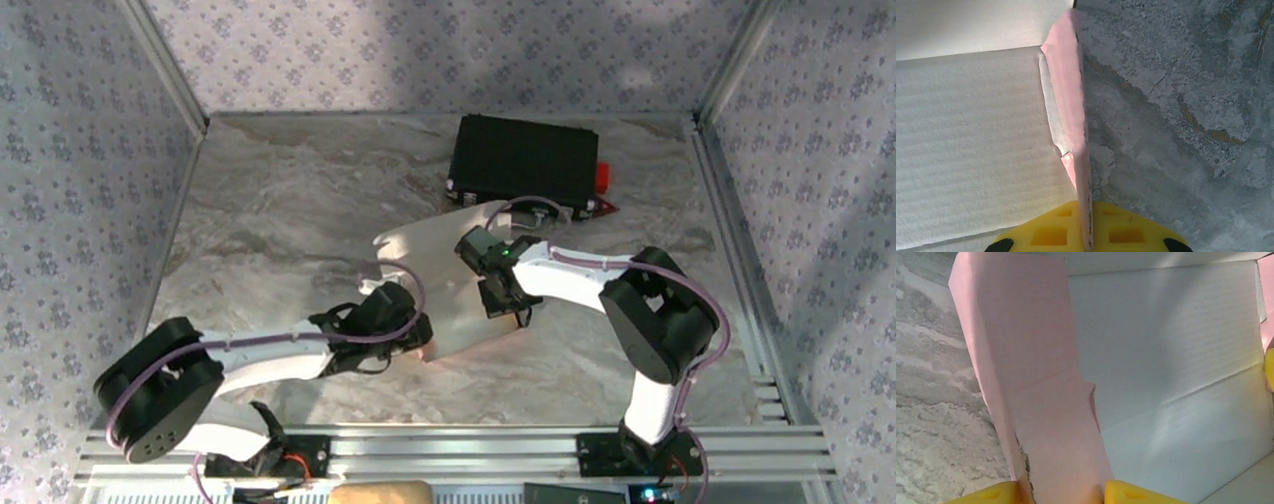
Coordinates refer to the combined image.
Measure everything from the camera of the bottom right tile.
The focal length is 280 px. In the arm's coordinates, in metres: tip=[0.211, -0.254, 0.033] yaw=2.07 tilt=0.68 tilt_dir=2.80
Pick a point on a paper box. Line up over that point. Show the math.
Paper box: pixel (1167, 363)
Spot straight below the gripper: (1061, 497)
Error right in the picture ~ 0.076 m
Error up in the picture ~ 0.049 m
Picture right, in the arm's axes = (cos(yaw), sin(yaw)) = (cos(2.07), sin(2.07)) = (-0.479, 0.878)
Picture up, in the arm's axes = (-sin(yaw), cos(yaw)) = (-0.878, -0.479)
Move = error right * picture right + error up * picture up = 0.076 * (-0.479, 0.878) + 0.049 * (-0.878, -0.479) = (-0.079, 0.043) m
Goal = tip + move = (0.211, -0.254) + (-0.079, 0.043) = (0.132, -0.211) m
Distance to move = sqrt((-0.079)**2 + 0.043**2) = 0.090 m
Lined up before moving (within 0.02 m)? 0.090 >= 0.02, so no
